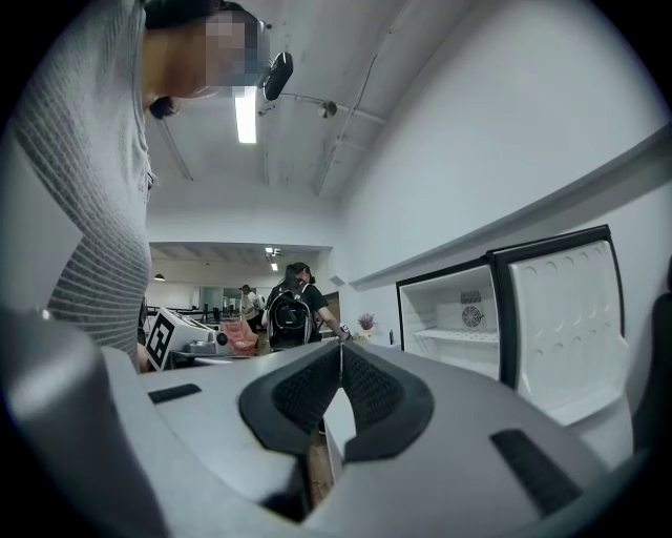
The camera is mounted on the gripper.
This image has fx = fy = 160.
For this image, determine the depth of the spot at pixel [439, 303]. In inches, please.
About 25.8 in
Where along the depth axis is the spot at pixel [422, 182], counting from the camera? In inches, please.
About 43.3 in
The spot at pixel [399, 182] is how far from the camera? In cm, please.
About 135.5 cm
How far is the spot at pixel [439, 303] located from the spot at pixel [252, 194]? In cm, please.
About 299.2 cm
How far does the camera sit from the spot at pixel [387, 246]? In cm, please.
About 157.1 cm
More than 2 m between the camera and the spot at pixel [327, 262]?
Yes
